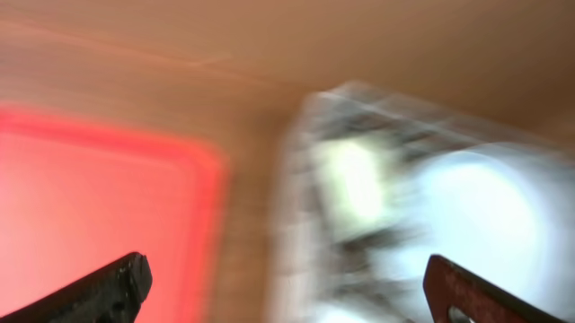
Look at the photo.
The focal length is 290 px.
Q: Determine whether the red tray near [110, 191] is within 20 centimetres of the end-effector fingertips.
1. No 2. Yes
A: 1.
